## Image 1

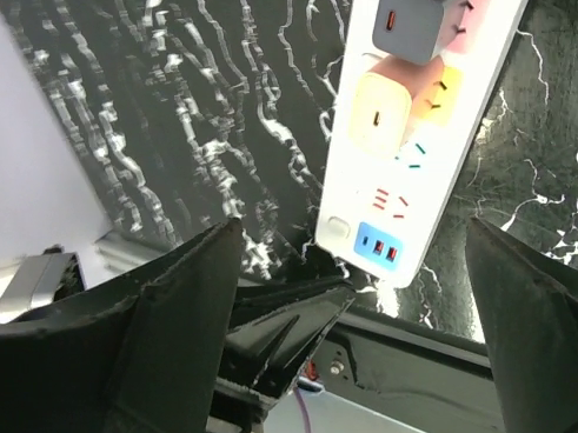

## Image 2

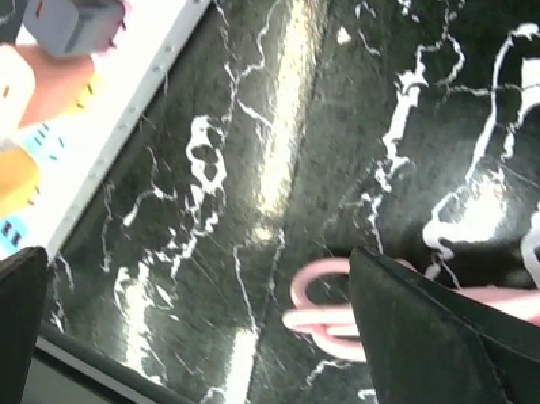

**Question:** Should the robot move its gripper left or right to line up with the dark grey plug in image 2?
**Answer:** left

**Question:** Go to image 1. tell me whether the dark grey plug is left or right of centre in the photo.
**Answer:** right

